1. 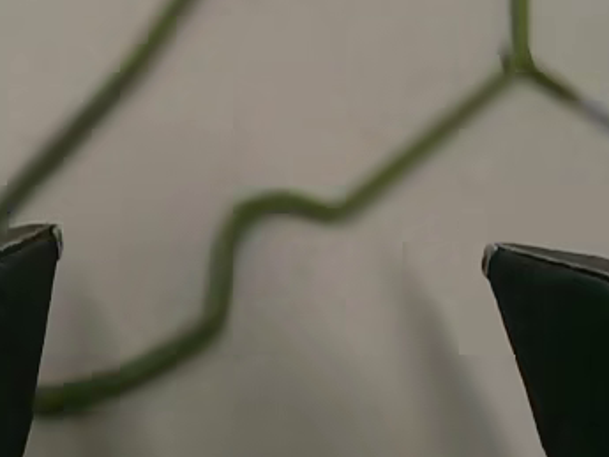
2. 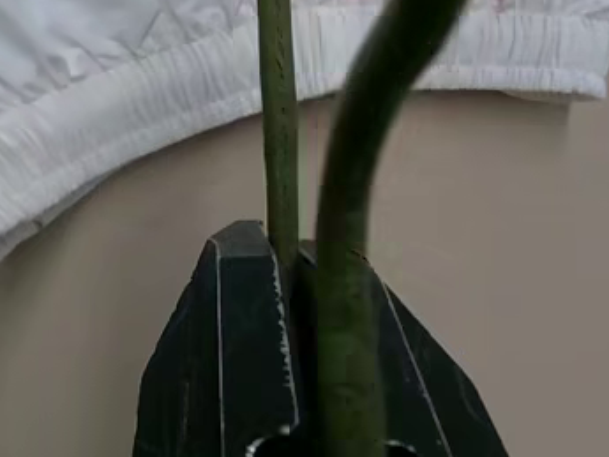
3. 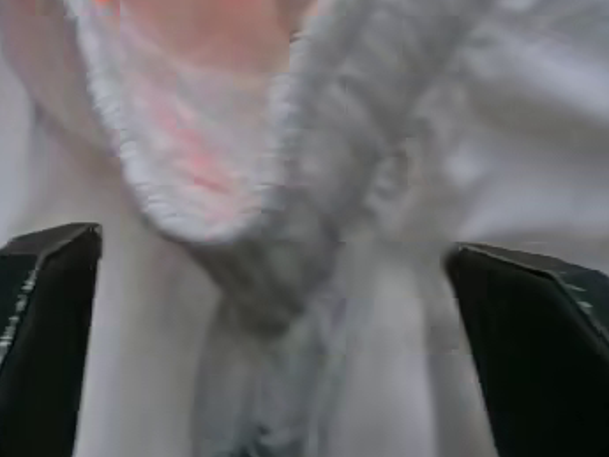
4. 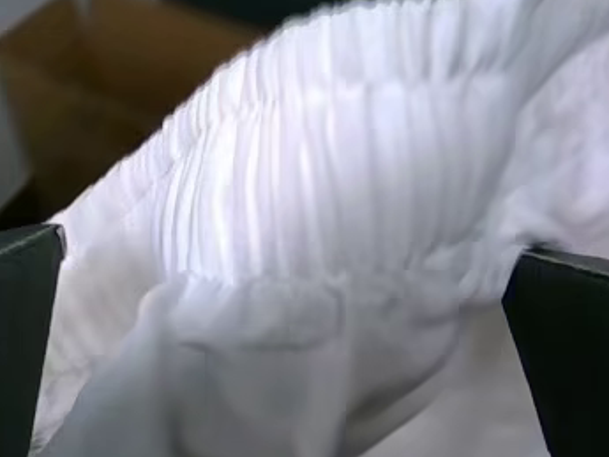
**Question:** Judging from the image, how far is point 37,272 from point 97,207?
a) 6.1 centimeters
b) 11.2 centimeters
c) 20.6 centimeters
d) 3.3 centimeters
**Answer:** d) 3.3 centimeters

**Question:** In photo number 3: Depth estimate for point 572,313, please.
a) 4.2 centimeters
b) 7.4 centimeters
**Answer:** b) 7.4 centimeters

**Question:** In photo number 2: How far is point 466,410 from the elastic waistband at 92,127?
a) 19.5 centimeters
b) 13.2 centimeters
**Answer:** b) 13.2 centimeters

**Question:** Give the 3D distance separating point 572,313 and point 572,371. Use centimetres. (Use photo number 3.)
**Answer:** 0.6 centimeters

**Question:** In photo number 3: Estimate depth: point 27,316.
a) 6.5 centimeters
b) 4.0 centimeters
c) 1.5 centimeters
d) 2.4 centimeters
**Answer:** a) 6.5 centimeters

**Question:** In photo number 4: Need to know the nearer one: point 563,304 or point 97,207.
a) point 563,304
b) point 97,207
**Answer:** a) point 563,304

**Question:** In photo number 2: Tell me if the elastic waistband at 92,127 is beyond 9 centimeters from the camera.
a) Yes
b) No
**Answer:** a) Yes

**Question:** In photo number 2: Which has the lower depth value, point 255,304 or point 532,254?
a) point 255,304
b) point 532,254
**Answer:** a) point 255,304

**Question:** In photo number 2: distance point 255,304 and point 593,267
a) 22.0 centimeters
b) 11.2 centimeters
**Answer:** a) 22.0 centimeters

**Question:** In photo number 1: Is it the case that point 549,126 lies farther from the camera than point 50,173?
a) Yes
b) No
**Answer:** a) Yes

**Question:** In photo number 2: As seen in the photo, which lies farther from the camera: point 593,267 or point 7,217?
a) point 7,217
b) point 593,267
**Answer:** b) point 593,267

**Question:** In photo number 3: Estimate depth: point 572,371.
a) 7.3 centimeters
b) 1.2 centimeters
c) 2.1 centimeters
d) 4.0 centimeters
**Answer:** a) 7.3 centimeters

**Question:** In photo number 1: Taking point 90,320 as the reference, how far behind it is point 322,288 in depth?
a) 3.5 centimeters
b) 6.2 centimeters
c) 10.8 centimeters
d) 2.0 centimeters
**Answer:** d) 2.0 centimeters

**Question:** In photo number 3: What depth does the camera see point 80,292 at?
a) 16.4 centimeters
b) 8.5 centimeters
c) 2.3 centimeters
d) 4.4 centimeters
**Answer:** b) 8.5 centimeters

